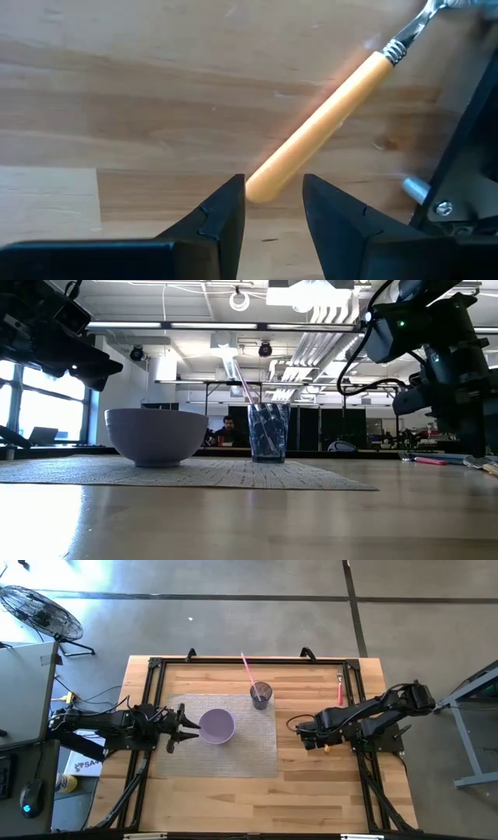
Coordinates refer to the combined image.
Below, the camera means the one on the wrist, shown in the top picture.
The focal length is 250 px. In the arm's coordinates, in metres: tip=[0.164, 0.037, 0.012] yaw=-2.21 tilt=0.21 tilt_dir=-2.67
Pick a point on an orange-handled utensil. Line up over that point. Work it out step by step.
Orange-handled utensil: pixel (327, 109)
Spot straight below the gripper: (261, 151)
Error right in the image ≈ 0.032 m
Error up in the image ≈ 0.025 m
Image right, in the arm's axes = (cos(yaw), sin(yaw)) = (cos(-2.21), sin(-2.21)) = (-0.597, -0.803)
Image up, in the arm's axes = (-sin(yaw), cos(yaw)) = (0.803, -0.597)
Move = error right * image right + error up * image up = 0.032 * (-0.597, -0.803) + 0.025 * (0.803, -0.597) = (0.001, -0.041) m
New position = tip + move = (0.164, 0.037) + (0.001, -0.041) = (0.165, -0.004) m
Distance to move = sqrt(0.001^2 + (-0.041)^2) = 0.041 m
Lined up before the move (within 0.02 m)? 0.041 >= 0.02, so no
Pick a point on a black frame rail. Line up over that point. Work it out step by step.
Black frame rail: pixel (466, 155)
Spot straight below the gripper: (261, 151)
Error right in the image ≈ 0.115 m
Error up in the image ≈ -0.003 m
Image right, in the arm's axes = (cos(yaw), sin(yaw)) = (cos(-2.21), sin(-2.21)) = (-0.597, -0.803)
Image up, in the arm's axes = (-sin(yaw), cos(yaw)) = (0.803, -0.597)
Move = error right * image right + error up * image up = 0.115 * (-0.597, -0.803) + (-0.003) * (0.803, -0.597) = (-0.071, -0.091) m
New position = tip + move = (0.164, 0.037) + (-0.071, -0.091) = (0.093, -0.054) m
Distance to move = sqrt((-0.071)^2 + (-0.091)^2) = 0.115 m
Lined up before the move (within 0.02 m)? 0.115 >= 0.02, so no
